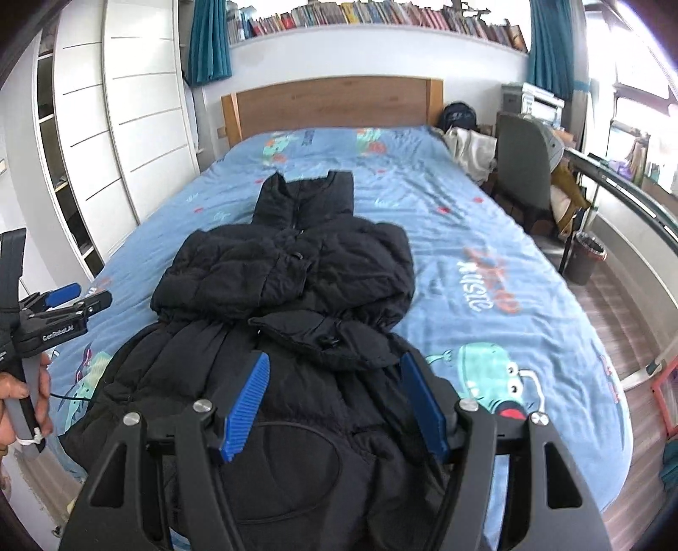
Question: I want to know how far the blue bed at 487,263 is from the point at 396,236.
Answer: approximately 23cm

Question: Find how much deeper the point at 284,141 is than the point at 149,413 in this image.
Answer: approximately 117cm

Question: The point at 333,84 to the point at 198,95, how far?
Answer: approximately 112cm

